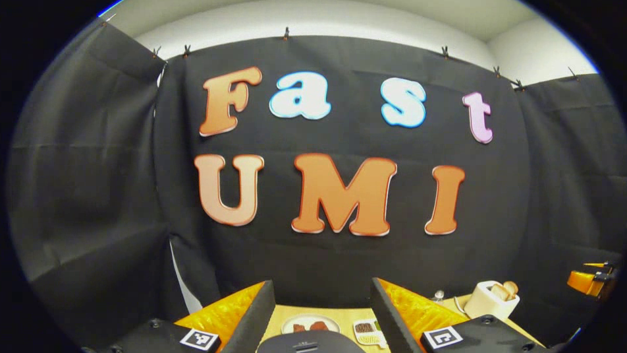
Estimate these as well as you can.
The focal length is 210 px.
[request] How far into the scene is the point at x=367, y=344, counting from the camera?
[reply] The distance from the camera to the point at x=367, y=344 is 45.2 centimeters.
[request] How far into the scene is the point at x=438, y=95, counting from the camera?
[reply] The distance from the camera to the point at x=438, y=95 is 72.3 centimeters.
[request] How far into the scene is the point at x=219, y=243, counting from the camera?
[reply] The distance from the camera to the point at x=219, y=243 is 84.6 centimeters.
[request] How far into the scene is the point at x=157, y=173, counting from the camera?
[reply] The distance from the camera to the point at x=157, y=173 is 81.3 centimeters.
